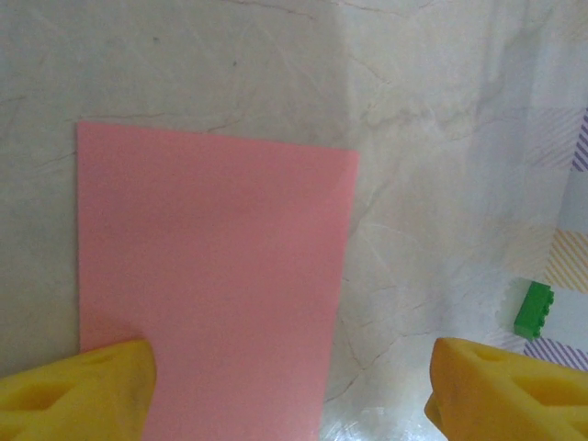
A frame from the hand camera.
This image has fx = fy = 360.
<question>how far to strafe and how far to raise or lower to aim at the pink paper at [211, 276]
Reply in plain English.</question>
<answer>Aiming the tool tip at the pink paper without moving forward requires 2.3 centimeters left and 1.2 centimeters up.</answer>
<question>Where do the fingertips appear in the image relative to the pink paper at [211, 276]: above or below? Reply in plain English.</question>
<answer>The fingertips appear below the pink paper at [211, 276] in the image.</answer>
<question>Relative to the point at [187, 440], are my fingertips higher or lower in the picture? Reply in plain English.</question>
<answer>The fingertips are higher in the picture.</answer>
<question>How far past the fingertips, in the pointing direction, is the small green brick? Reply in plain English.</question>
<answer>Projected onto the approach axis, the distance from the fingertips to the small green brick comes to 26.9 centimeters.</answer>
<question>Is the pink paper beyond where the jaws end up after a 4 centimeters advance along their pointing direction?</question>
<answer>No</answer>
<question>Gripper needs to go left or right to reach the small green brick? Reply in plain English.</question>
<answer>Relative to the end effector, the small green brick falls on the right.</answer>
